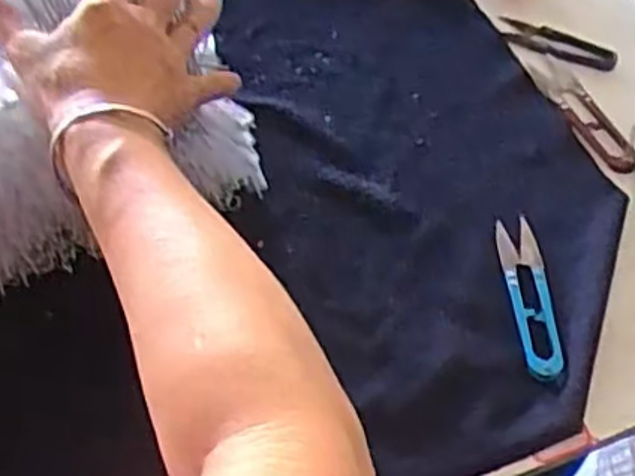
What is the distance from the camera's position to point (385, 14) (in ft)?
2.50

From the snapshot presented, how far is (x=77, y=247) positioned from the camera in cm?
60.2

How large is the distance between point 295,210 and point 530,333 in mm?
184

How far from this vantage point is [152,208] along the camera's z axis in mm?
391

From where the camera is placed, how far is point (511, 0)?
76.6 cm

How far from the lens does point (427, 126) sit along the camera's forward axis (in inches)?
26.50

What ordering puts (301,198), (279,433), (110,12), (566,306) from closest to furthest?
(279,433) → (110,12) → (566,306) → (301,198)

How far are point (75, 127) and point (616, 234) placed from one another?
14.74 inches

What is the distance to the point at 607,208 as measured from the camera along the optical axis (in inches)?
24.68

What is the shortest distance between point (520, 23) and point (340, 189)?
0.23m

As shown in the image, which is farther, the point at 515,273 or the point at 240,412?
the point at 515,273

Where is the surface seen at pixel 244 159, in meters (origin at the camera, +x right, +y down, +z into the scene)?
(-0.049, -0.053, 0.611)

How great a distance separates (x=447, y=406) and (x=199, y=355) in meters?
0.26

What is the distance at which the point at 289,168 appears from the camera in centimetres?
65.8

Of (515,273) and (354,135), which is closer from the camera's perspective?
(515,273)

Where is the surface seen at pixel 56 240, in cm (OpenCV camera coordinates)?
(-16.8, 0.1, 58.8)

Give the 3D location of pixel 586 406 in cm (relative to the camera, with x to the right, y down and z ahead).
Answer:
(15.8, 9.9, 53.0)

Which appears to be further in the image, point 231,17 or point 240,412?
point 231,17

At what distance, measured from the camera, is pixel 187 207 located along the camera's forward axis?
40.0 cm

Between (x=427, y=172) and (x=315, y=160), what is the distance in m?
0.08

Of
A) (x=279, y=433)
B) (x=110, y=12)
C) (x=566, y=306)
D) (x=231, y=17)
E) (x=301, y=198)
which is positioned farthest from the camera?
(x=231, y=17)

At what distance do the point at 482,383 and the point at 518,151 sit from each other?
188 mm

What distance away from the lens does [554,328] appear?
1.882 ft
